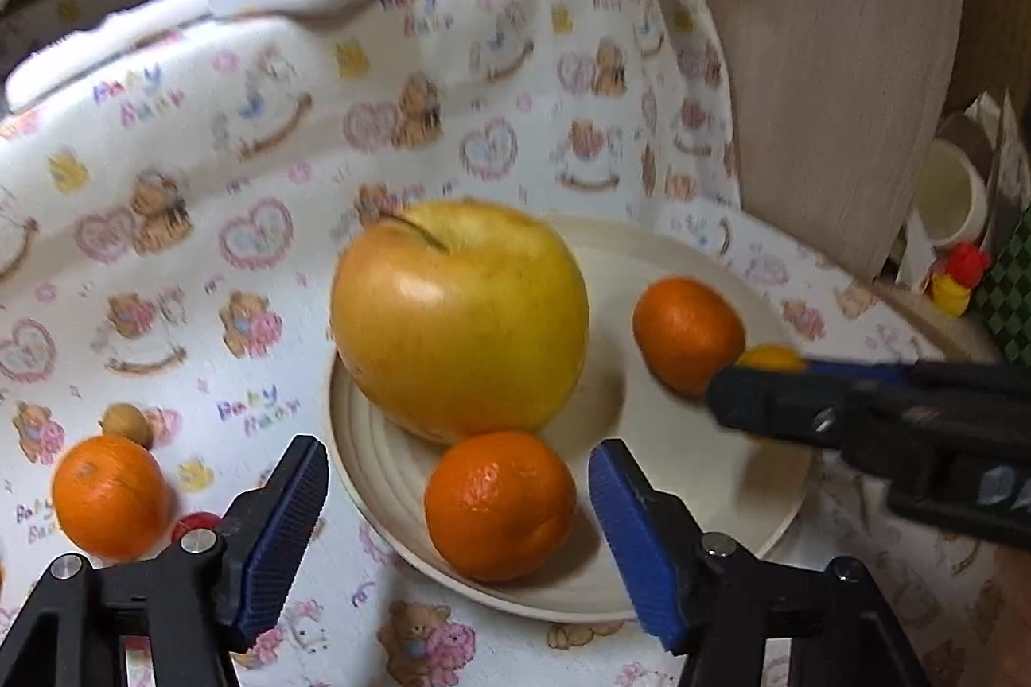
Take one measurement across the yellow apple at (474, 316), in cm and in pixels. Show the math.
Physical span ≈ 8.1 cm
Edge pixels: (333, 338), (587, 300)
Span in the image = √((587 - 333)² + (338 - 300)²) = 257 px
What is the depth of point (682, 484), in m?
0.16
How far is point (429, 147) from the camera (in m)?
0.24
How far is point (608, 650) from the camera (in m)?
0.12
